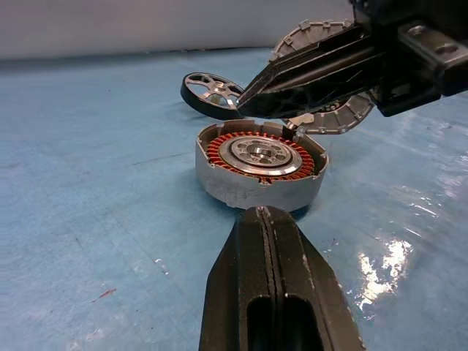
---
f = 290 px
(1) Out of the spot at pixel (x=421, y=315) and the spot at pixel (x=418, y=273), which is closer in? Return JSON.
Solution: {"result": "spot at pixel (x=421, y=315)"}
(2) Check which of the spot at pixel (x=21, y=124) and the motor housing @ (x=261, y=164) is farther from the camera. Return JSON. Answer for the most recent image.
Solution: {"result": "spot at pixel (x=21, y=124)"}
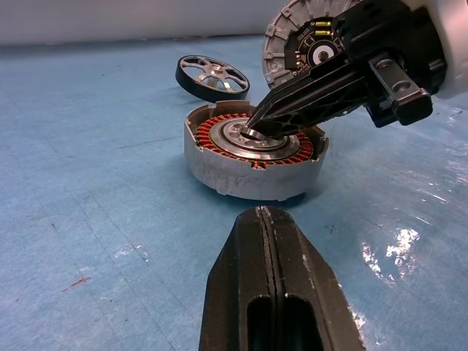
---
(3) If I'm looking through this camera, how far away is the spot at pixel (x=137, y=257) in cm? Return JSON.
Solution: {"result_cm": 13.4}
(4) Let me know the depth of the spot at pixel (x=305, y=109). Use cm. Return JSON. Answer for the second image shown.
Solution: {"result_cm": 15.5}
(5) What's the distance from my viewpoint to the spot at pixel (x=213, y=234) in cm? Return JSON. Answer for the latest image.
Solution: {"result_cm": 15.2}
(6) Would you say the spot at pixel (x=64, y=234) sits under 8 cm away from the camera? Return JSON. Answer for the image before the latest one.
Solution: {"result": false}
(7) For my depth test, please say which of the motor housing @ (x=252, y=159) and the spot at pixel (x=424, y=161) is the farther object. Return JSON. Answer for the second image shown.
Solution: {"result": "spot at pixel (x=424, y=161)"}
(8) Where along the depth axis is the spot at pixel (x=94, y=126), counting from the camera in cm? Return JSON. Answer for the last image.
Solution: {"result_cm": 23.2}
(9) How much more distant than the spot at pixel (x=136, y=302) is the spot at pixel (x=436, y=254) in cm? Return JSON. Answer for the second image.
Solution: {"result_cm": 3.9}
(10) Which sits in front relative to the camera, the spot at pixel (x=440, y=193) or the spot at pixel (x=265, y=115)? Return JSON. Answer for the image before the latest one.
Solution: {"result": "spot at pixel (x=265, y=115)"}
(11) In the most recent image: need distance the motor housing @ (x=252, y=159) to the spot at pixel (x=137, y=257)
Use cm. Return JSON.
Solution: {"result_cm": 8.0}
